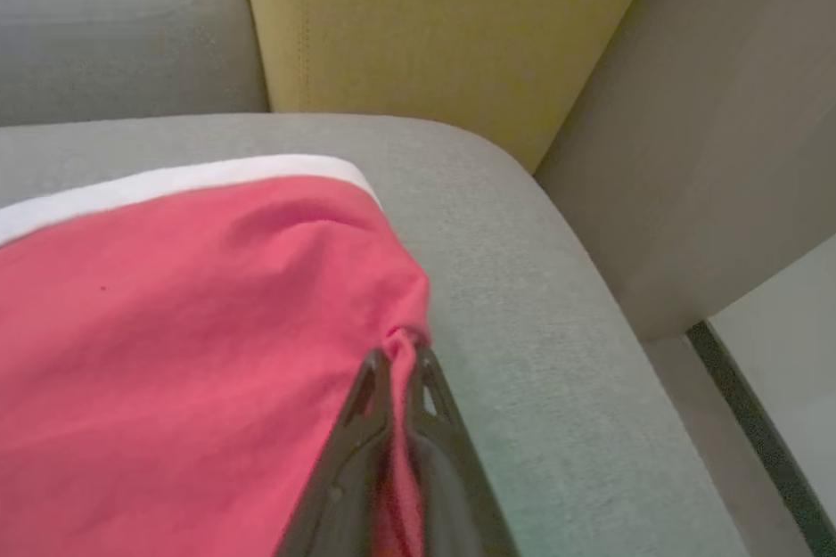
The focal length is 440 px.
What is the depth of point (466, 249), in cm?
22.8
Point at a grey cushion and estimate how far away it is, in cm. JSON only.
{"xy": [589, 343], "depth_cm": 21.2}
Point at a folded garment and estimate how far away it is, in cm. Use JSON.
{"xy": [116, 343], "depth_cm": 15.5}
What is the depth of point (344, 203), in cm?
18.7
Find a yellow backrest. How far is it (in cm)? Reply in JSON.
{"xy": [430, 41], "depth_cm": 33.0}
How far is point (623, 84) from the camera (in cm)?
42.2
